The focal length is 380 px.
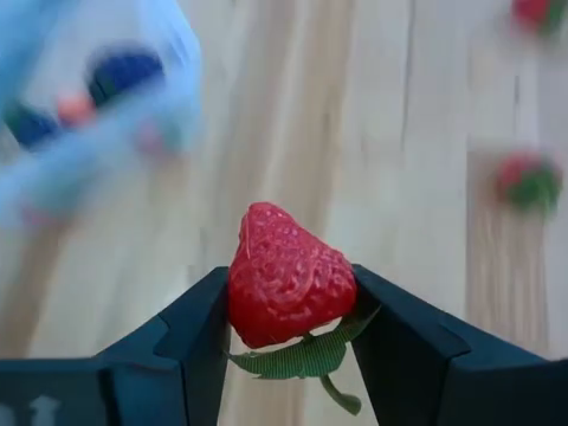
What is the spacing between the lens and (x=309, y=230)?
0.833 ft

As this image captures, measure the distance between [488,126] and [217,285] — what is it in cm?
25.5

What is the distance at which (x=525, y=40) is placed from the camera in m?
0.30

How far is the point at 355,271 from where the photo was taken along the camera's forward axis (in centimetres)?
10.2

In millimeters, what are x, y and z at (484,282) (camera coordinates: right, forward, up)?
(121, 242, -42)

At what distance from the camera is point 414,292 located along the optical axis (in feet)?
0.79

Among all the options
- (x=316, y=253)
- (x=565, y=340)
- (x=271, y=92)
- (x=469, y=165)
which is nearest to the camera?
(x=316, y=253)

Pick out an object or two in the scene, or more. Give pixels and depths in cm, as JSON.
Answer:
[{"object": "strawberry", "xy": [289, 275], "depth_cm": 9.0}]

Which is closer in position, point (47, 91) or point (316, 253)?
point (316, 253)

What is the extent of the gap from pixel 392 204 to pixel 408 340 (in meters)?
0.20

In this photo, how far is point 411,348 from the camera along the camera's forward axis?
0.07m

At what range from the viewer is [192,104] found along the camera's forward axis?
0.731 feet

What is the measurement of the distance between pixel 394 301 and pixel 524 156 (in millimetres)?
238

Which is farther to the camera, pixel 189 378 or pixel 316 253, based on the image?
pixel 316 253

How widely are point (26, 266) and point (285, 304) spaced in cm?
23.9

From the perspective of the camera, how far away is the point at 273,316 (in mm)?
86

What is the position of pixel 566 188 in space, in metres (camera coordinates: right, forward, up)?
(0.181, 0.261, 0.016)

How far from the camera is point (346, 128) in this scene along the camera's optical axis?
278mm
